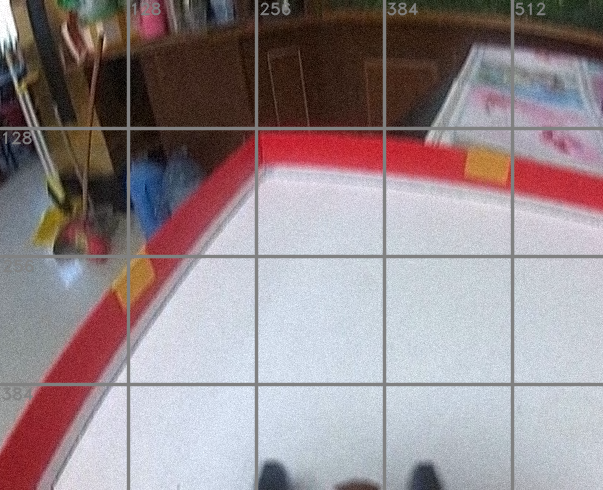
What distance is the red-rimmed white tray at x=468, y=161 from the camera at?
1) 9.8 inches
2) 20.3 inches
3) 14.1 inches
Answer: 1) 9.8 inches
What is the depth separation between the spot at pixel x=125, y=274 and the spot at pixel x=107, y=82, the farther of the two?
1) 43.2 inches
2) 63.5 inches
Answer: 2) 63.5 inches
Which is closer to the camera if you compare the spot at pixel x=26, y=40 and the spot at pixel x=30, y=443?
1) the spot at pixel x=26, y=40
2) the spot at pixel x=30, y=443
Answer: 2) the spot at pixel x=30, y=443
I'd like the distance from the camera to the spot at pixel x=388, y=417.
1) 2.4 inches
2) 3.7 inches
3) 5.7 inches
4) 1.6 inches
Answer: 3) 5.7 inches
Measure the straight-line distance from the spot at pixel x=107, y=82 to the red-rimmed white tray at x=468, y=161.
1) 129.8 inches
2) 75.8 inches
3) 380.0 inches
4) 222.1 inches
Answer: 2) 75.8 inches
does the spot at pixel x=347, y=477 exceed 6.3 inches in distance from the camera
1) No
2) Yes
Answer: 1) No
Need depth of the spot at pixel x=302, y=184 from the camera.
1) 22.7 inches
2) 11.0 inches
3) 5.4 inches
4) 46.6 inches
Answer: 2) 11.0 inches
